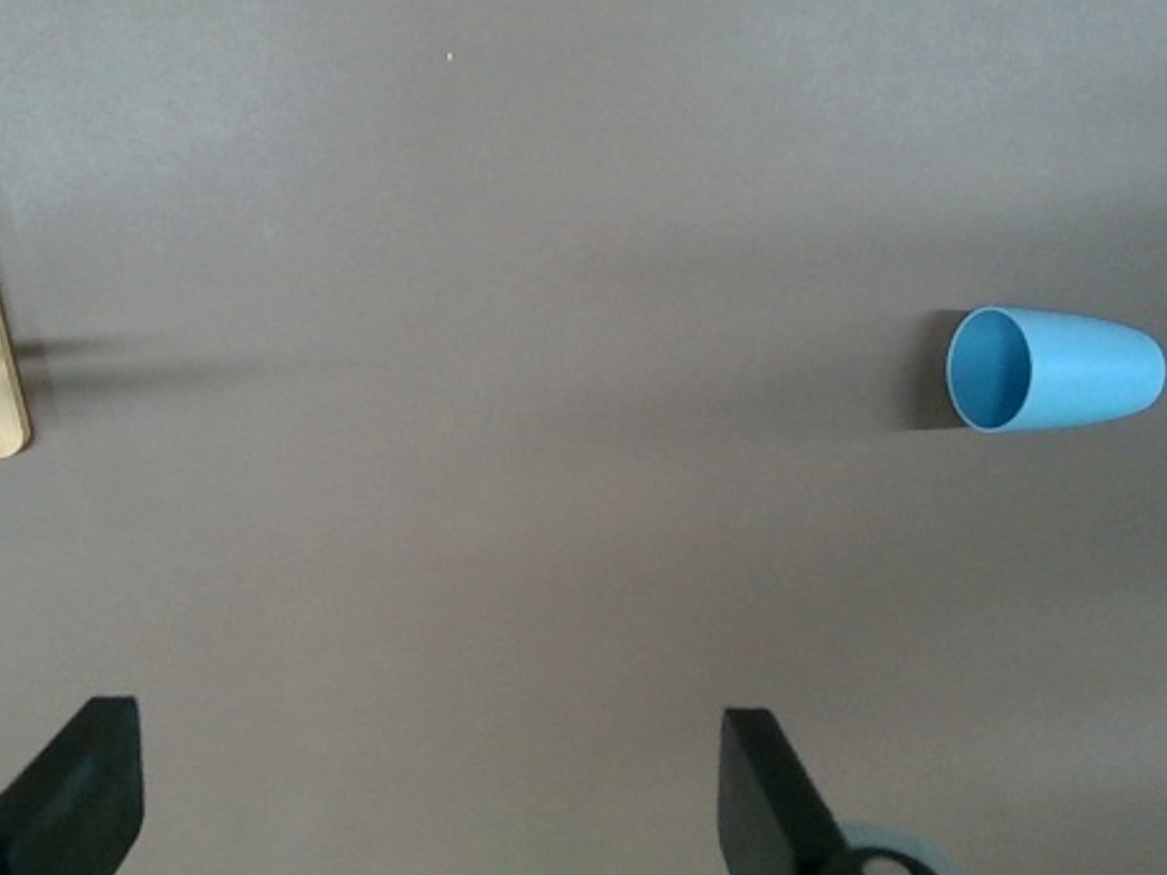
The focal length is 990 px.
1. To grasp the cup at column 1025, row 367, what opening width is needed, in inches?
Something like 2.7in.
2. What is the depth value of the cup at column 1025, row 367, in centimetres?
It's about 60.1cm away.
